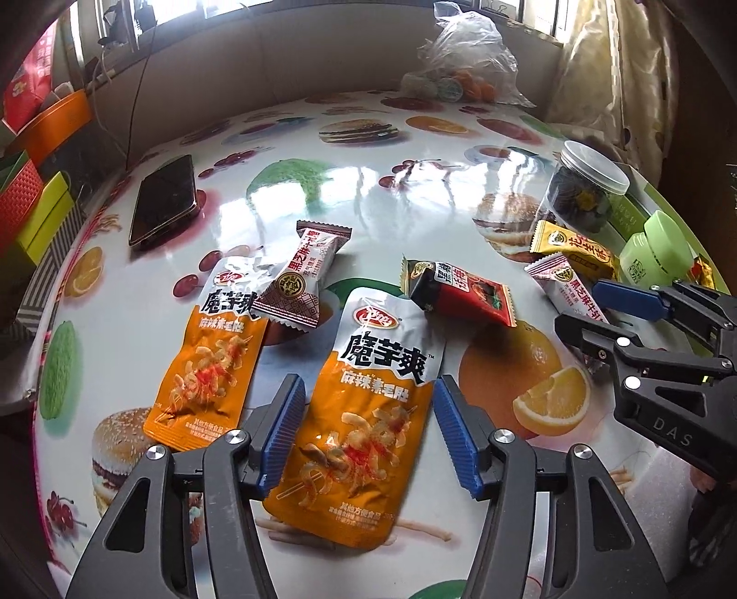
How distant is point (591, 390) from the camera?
11.7cm

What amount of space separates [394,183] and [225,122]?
364 millimetres

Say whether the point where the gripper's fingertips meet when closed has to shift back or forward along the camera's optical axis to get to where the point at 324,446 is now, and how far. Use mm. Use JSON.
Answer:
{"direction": "back", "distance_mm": 29}

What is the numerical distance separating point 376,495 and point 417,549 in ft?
0.111

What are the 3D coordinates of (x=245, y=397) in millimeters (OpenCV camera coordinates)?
(-57, 41, 120)

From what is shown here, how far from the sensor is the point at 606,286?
13.4cm

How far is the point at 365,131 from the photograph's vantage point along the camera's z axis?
0.284 m

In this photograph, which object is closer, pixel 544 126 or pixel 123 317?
pixel 123 317

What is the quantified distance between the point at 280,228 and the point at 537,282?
0.173 meters

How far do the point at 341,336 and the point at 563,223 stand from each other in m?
0.209

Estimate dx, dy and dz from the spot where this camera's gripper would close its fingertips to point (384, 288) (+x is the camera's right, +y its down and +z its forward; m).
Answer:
(0.010, -0.047, 0.026)

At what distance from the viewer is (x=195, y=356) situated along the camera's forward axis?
0.127m

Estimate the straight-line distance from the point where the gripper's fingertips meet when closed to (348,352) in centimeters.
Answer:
1.7

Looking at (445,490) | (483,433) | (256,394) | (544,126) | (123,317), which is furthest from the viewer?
(544,126)

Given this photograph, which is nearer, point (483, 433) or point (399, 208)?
point (483, 433)

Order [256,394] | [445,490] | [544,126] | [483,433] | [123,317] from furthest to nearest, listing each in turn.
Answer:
1. [544,126]
2. [123,317]
3. [256,394]
4. [445,490]
5. [483,433]

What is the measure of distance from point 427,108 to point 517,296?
1.165 feet

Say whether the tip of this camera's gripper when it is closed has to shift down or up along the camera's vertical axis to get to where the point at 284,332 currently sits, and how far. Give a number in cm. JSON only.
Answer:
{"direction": "up", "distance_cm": 2.3}

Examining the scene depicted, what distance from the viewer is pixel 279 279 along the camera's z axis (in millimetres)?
136

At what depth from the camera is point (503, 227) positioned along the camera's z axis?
186 millimetres

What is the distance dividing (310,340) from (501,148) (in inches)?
12.18

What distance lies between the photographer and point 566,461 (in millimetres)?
62

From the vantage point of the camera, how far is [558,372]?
0.125 meters

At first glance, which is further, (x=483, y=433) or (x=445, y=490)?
(x=445, y=490)

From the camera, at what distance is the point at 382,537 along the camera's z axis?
0.285 feet

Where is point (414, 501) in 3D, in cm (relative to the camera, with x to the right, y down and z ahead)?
(2.0, 8.0, 9.8)

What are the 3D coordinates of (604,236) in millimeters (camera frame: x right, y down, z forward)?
(221, -68, 187)
